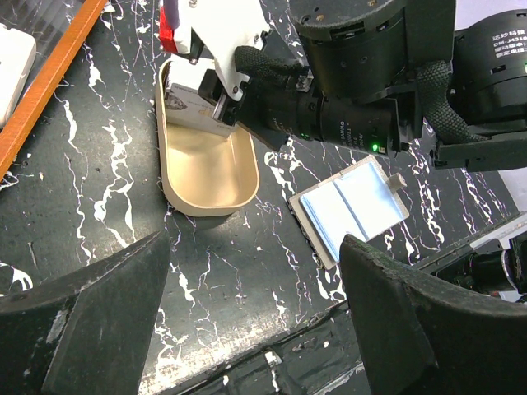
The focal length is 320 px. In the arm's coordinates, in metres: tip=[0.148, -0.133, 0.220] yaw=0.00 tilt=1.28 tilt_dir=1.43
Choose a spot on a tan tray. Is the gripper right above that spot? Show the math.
Tan tray: pixel (209, 170)
Spot straight below the gripper: (168, 287)
Gap right in the image: about 0.032 m
Gap up in the image: about 0.136 m
Image right, in the arm's axes = (cos(yaw), sin(yaw)) = (cos(0.00), sin(0.00)) = (1.000, 0.000)
Image up, in the arm's axes = (-sin(yaw), cos(yaw)) = (0.000, 1.000)
Move = gap right * image right + gap up * image up = 0.032 * (1.000, 0.000) + 0.136 * (0.000, 1.000) = (0.032, 0.136) m
Target = tip + move = (0.148, -0.133) + (0.032, 0.136) = (0.180, 0.003) m
Length of the move = sqrt(0.032^2 + 0.136^2) = 0.140 m
Lined up (within 0.02 m)? 0.140 >= 0.02, so no
